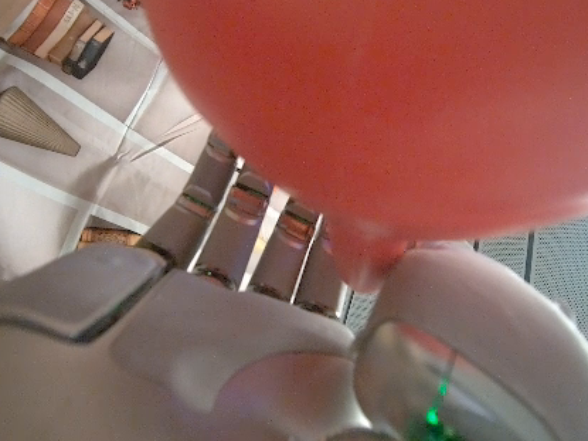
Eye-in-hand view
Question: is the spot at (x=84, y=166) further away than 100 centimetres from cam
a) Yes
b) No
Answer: b

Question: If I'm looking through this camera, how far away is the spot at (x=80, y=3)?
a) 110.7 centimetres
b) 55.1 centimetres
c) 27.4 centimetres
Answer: b

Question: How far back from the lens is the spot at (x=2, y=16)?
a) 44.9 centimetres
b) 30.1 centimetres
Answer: a

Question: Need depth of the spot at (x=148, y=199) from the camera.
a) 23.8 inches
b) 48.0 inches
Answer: a

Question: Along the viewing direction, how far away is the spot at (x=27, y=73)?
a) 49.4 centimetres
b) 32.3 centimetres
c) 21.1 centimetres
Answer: a

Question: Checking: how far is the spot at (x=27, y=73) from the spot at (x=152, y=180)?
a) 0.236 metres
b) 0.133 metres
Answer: a

